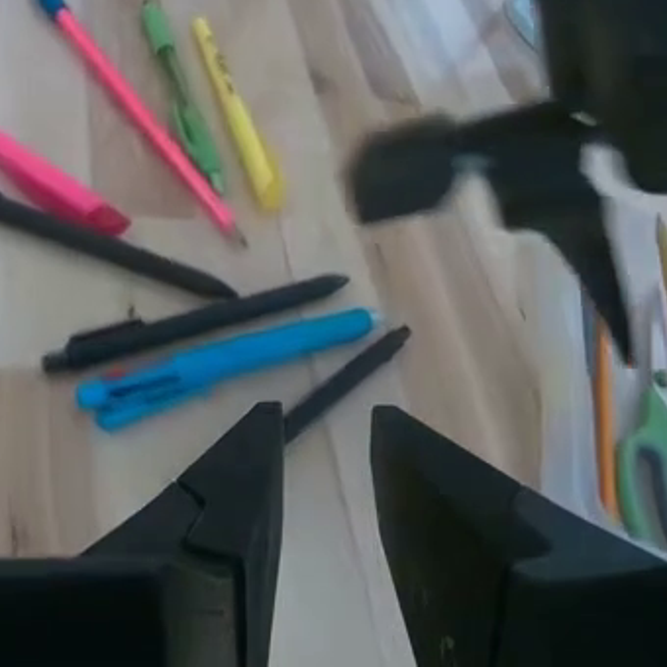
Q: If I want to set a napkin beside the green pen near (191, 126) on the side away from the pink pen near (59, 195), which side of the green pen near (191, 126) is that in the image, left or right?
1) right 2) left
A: 1) right
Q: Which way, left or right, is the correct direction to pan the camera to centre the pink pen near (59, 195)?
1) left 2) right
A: 1) left
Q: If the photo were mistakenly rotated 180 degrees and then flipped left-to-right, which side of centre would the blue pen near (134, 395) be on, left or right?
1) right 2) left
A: 2) left
